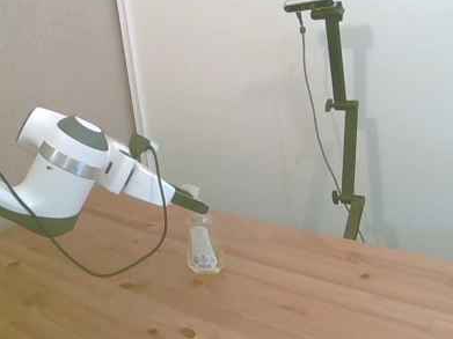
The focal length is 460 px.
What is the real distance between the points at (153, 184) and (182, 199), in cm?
9.6
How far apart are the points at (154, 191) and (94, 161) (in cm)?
12.0
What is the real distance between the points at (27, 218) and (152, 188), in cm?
19.8
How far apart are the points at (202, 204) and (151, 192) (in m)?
0.14
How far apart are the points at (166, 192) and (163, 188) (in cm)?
0.9
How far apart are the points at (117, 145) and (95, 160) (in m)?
0.11
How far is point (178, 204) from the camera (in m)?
0.80
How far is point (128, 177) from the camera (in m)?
0.74
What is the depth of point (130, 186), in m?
0.73
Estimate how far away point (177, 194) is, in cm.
79.8
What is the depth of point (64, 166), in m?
0.65
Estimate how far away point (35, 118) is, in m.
0.72
